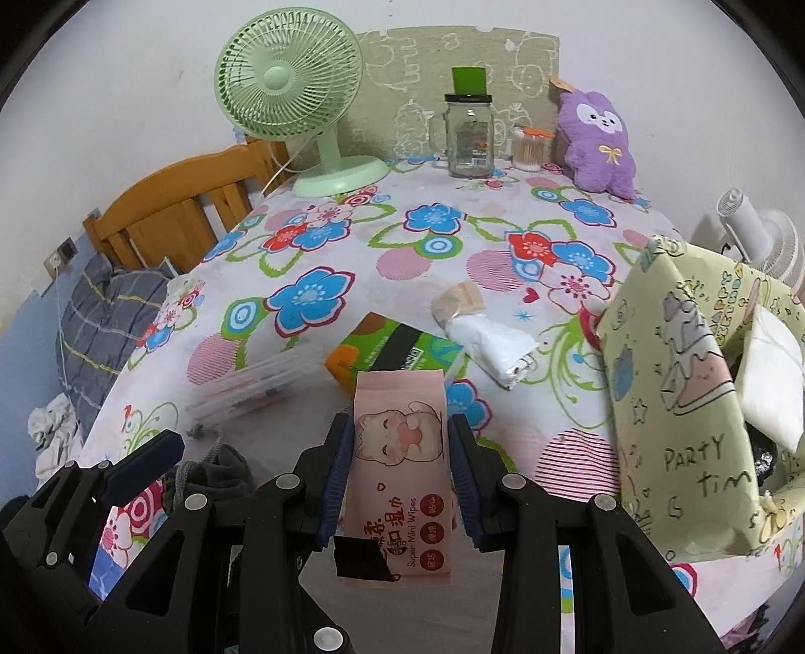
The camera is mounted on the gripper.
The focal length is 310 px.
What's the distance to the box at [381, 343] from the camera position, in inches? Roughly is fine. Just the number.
8

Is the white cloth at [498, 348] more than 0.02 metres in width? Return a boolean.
True

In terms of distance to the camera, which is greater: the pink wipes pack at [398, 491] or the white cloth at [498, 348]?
white cloth

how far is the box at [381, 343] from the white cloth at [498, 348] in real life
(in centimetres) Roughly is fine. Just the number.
7

